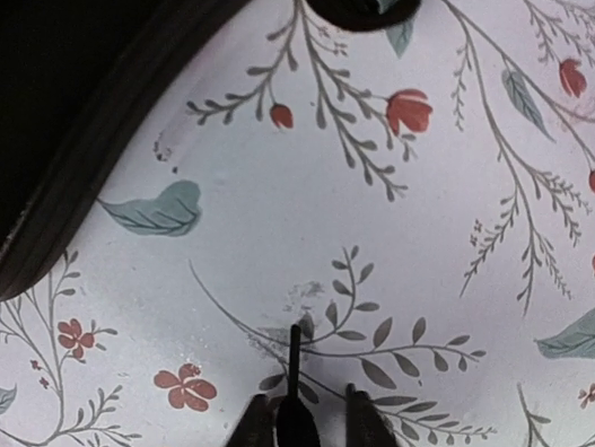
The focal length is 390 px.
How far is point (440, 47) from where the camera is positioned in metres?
0.084

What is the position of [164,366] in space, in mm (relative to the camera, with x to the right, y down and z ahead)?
(-37, 39, 97)

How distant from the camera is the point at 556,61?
8.4 centimetres

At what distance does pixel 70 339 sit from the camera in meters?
0.097

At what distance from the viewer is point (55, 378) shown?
0.099 meters

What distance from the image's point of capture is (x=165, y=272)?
93 millimetres

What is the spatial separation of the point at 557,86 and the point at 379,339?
85 mm

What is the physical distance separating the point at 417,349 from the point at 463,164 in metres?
0.049

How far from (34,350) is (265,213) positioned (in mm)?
87

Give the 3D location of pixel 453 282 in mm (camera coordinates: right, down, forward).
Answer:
(40, 15, 92)

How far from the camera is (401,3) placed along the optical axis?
79 millimetres

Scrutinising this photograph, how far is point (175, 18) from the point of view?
0.212 feet

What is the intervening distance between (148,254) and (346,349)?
56 millimetres

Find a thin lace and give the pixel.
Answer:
(297, 430)

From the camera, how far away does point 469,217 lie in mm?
90
